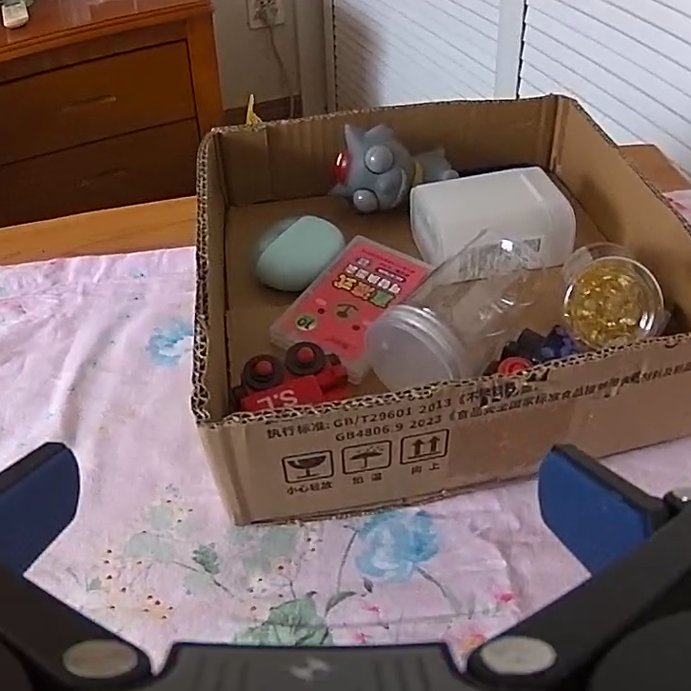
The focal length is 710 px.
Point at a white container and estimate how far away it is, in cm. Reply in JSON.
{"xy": [493, 215], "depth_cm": 38.0}
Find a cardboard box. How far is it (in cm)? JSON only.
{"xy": [469, 444], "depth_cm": 28.6}
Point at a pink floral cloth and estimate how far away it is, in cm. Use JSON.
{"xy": [88, 348], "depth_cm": 40.3}
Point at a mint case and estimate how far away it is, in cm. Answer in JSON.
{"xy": [298, 253], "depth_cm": 40.1}
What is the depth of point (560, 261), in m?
0.368
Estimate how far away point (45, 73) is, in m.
1.059
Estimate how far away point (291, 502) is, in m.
0.296
